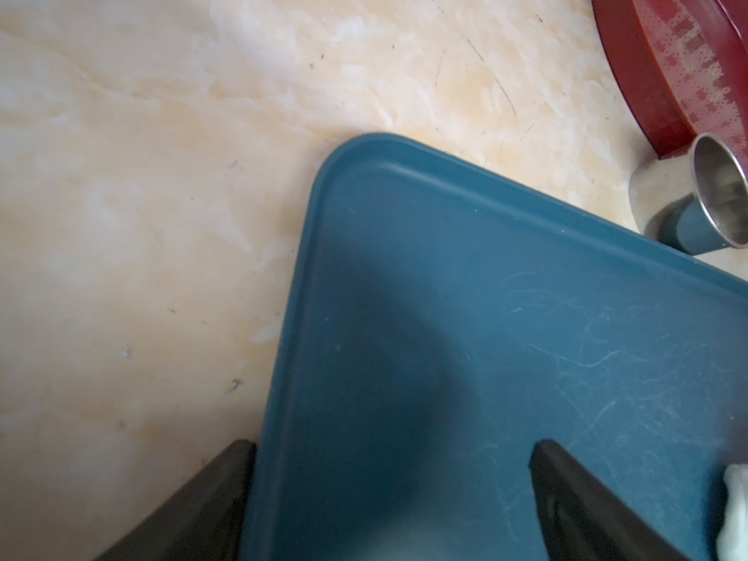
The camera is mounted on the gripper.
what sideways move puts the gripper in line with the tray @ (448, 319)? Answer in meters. Roughly 0.023m to the right.
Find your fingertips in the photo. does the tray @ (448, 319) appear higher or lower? The tray @ (448, 319) is higher in the photo.
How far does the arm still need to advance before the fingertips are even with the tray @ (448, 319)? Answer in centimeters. That'd be 4.8cm.
